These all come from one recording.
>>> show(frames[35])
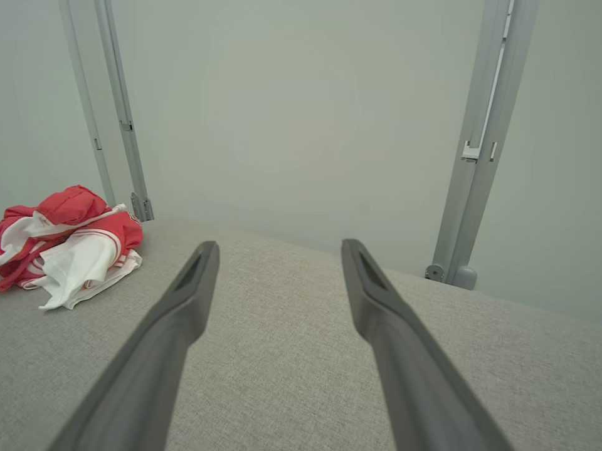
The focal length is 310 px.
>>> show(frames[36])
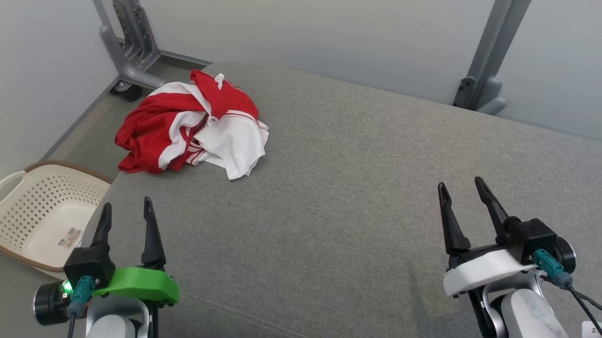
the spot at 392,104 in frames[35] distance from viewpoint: 620 mm
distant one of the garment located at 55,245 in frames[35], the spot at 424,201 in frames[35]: the spot at 424,201 in frames[35]
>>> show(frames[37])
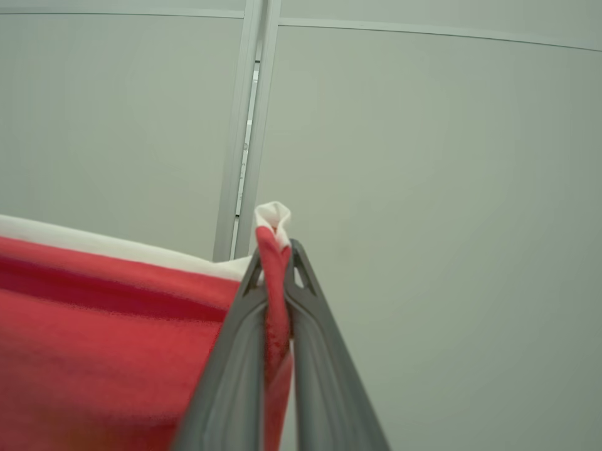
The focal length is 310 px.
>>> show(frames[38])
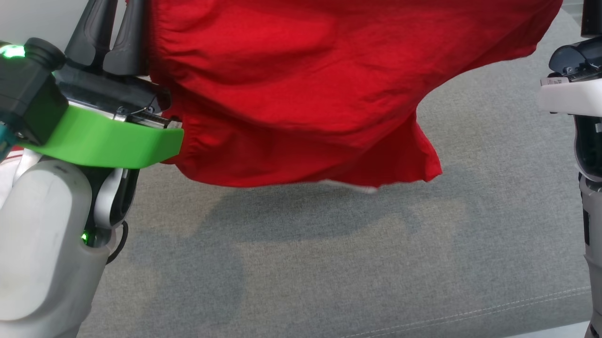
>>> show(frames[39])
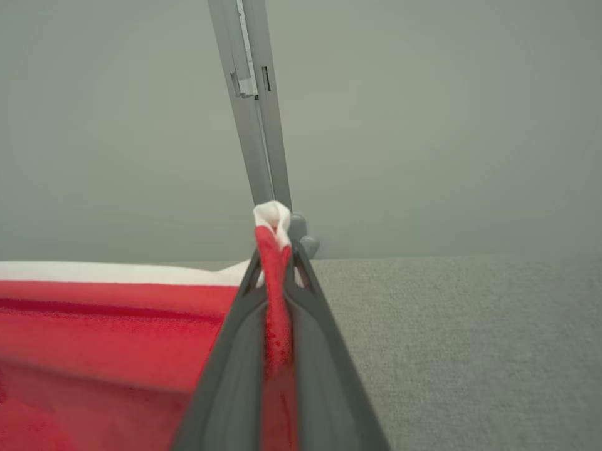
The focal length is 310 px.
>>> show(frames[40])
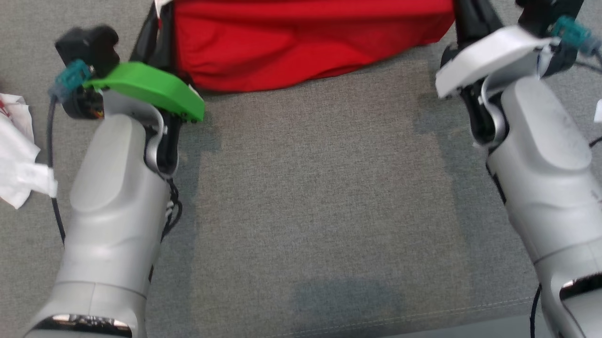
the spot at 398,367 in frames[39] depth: 221 mm
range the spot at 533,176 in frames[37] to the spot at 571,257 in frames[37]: 196 mm
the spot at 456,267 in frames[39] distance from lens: 300 mm
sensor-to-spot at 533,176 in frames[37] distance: 636 mm
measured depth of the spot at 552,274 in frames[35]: 616 mm
